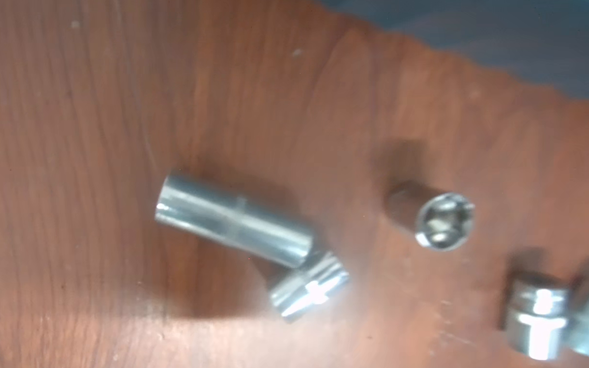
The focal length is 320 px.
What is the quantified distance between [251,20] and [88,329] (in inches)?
4.64

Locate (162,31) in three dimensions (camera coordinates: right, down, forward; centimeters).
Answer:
(-4.2, -4.4, 10.0)

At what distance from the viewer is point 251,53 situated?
0.349 ft

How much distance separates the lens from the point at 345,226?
0.12 metres

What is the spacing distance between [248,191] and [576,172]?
0.391 ft

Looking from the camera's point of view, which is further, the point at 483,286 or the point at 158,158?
the point at 483,286

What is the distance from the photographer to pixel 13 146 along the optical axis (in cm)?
9.4

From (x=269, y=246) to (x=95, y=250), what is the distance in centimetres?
6.3

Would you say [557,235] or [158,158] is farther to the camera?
[557,235]

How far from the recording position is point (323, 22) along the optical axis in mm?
110

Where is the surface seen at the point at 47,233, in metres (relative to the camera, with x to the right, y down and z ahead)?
(-0.087, 0.016, 0.100)

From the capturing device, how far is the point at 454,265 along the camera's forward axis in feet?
0.44

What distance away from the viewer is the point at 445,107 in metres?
0.12

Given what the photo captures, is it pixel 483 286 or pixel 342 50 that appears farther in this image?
pixel 483 286

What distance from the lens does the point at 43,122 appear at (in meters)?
0.10

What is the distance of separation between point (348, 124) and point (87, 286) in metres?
0.11

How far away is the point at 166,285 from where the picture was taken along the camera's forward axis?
112 millimetres
